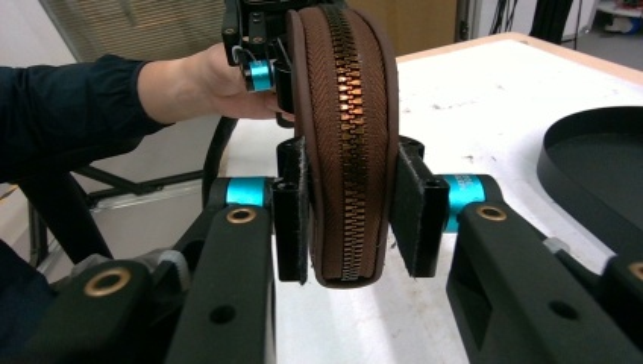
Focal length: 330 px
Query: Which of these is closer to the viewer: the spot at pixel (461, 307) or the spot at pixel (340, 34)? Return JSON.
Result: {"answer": "spot at pixel (461, 307)"}
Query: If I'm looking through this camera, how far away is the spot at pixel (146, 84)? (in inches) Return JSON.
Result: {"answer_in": 13.4}
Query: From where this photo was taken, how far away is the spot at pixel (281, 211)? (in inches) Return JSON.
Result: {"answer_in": 3.3}
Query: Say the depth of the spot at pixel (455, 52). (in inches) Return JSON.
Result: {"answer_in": 22.8}
